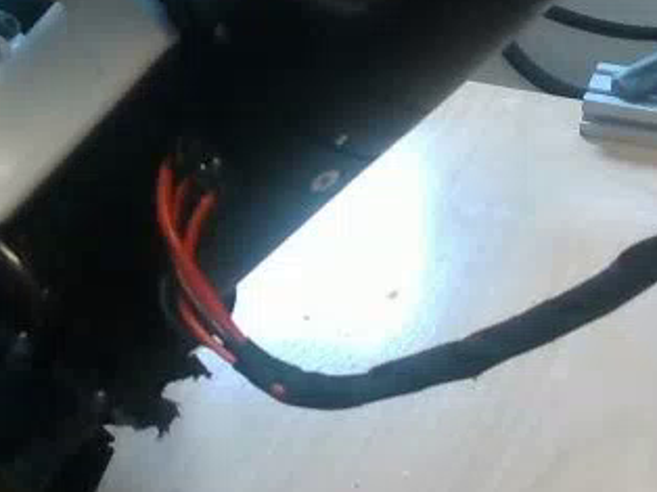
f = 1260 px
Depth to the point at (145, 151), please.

approx. 9.3 inches

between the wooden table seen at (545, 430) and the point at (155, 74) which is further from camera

the wooden table seen at (545, 430)

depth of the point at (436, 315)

approx. 20.2 inches

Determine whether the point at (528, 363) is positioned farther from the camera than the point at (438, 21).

yes

